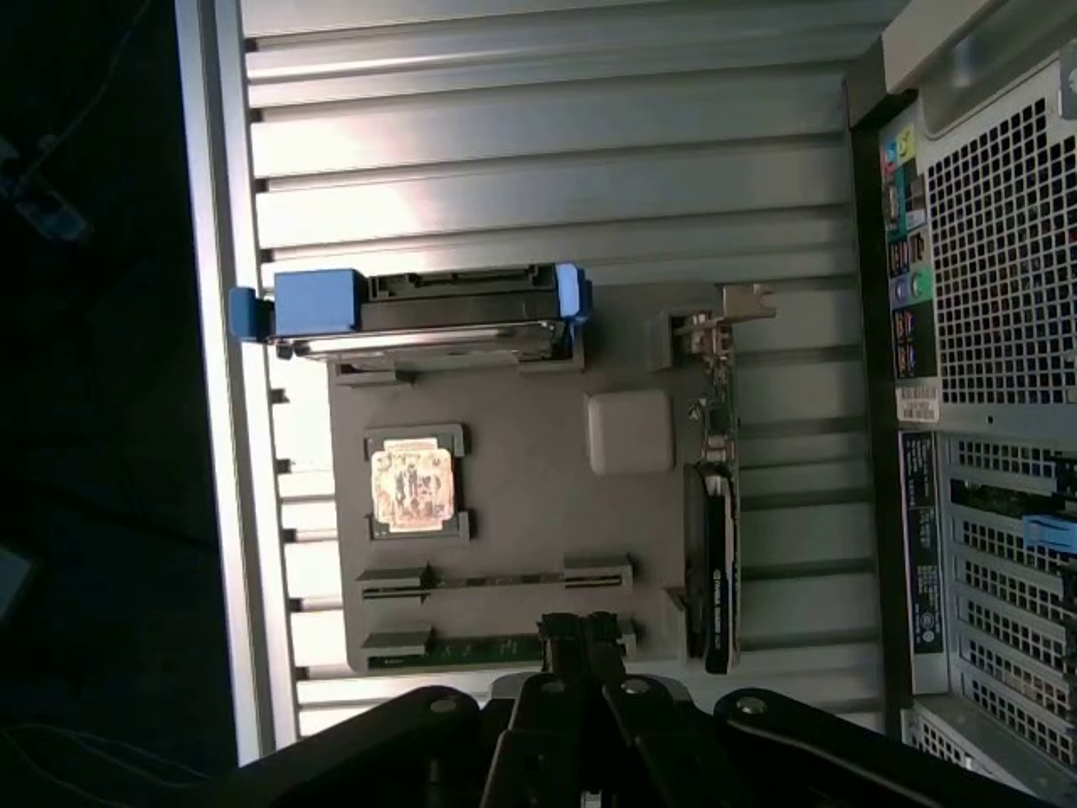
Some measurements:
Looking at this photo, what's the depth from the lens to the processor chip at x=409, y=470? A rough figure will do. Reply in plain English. The camera sees the processor chip at x=409, y=470 at a depth of 35 cm.
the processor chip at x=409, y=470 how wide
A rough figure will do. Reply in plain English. The processor chip at x=409, y=470 is roughly 4 cm across.
